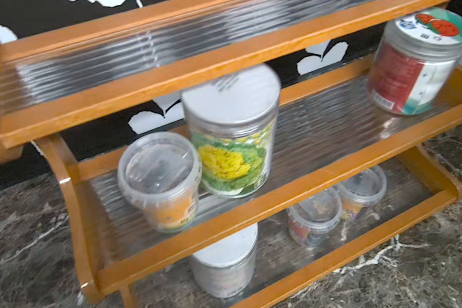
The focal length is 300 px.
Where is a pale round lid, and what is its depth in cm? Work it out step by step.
Position in the image: (227, 251)
Edges: (203, 264), (256, 237)
Size in the image = √((256 − 203)² + (264 − 237)²) = 59 px
True size ≈ 6.0 cm
Depth = focal length × true size / size in the image = 300 × 6.0 / 59 = 30.5 cm
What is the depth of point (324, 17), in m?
0.225
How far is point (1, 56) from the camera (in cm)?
21.2
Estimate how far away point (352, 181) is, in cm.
40.2
